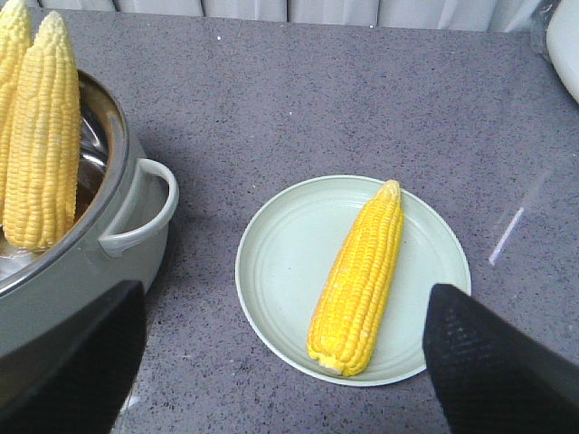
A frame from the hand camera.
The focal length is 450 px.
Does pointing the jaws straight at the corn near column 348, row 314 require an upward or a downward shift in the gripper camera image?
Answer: down
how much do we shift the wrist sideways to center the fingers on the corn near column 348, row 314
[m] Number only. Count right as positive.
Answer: +0.042
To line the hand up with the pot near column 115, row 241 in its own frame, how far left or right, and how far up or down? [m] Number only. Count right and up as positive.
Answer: [-0.112, -0.056]
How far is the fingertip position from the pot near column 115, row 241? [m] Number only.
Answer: 0.202
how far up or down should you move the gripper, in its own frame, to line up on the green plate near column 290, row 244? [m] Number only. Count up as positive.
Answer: -0.115
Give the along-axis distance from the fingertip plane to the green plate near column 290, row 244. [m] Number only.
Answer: 0.271
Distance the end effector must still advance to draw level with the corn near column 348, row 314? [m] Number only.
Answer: 0.179
